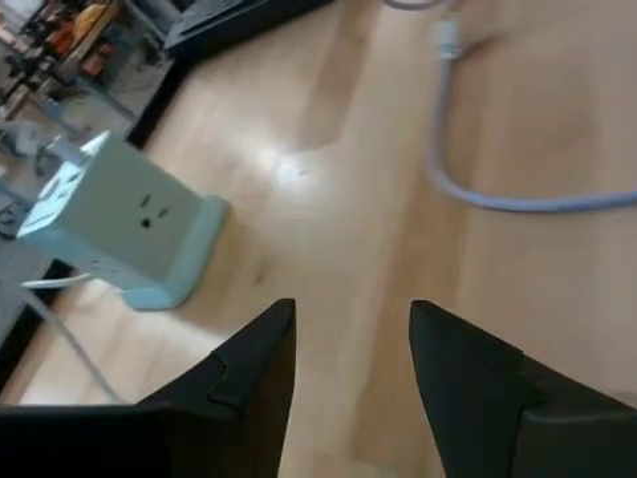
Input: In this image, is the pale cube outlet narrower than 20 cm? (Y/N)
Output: Y
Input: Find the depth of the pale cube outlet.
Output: 24.6 cm
